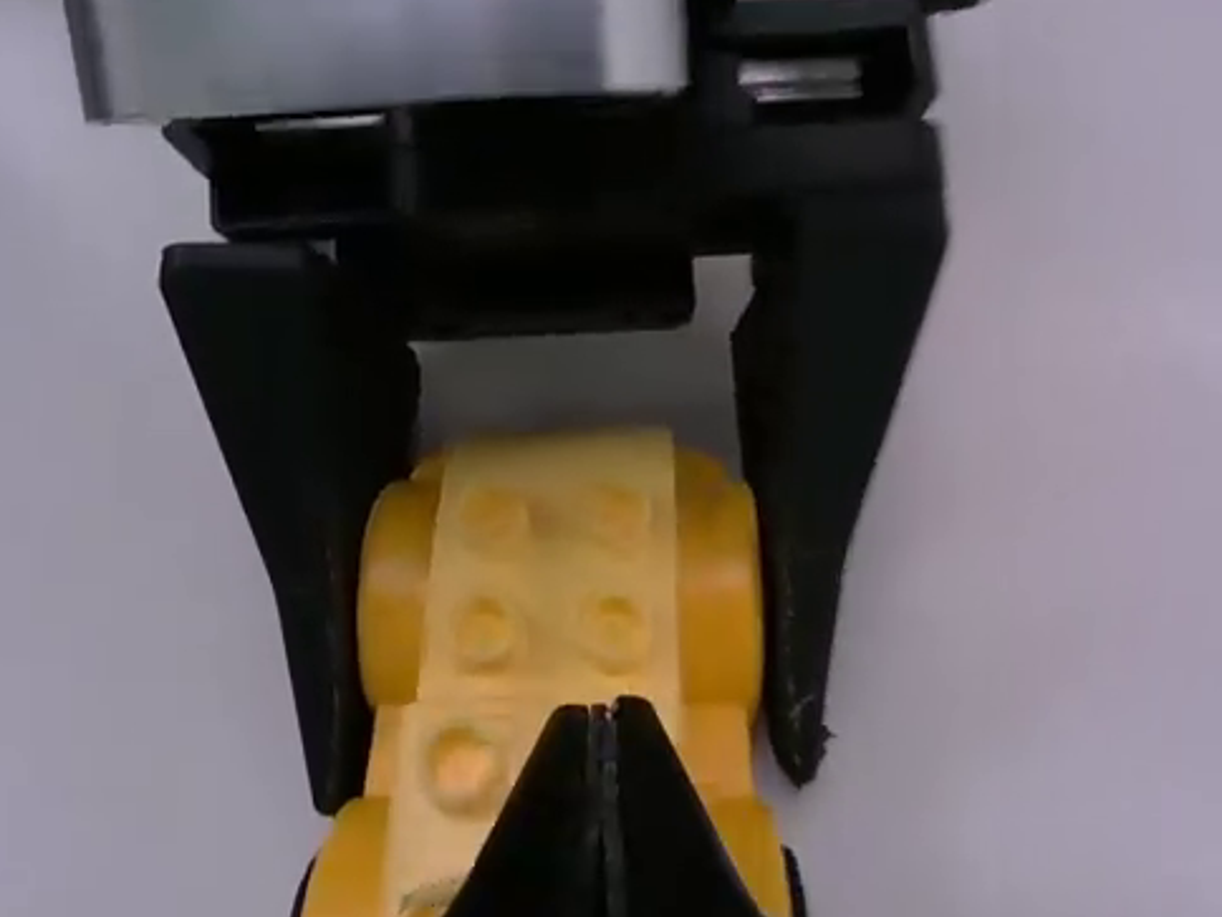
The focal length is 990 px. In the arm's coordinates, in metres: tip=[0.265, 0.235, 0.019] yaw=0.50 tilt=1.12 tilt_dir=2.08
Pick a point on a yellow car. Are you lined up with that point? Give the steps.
Yellow car: pixel (549, 612)
Going straight down, the gripper lands at: (613, 891)
Gap right in the image ≈ -0.008 m
Gap up in the image ≈ 0.024 m
Image right, in the arm's axes = (cos(yaw), sin(yaw)) = (cos(0.50), sin(0.50)) = (0.878, 0.479)
Image up, in the arm's axes = (-sin(yaw), cos(yaw)) = (-0.479, 0.878)
Move = gap right × image right + gap up × image up = -0.008 × (0.878, 0.479) + 0.024 × (-0.479, 0.878) = (-0.019, 0.017) m
Goal = tip + move = (0.265, 0.235) + (-0.019, 0.017) = (0.246, 0.252) m
Length of the move = √((-0.019)² + 0.017²) = 0.025 m
Lined up (within 0.02 m)? 0.025 ≥ 0.02, so no
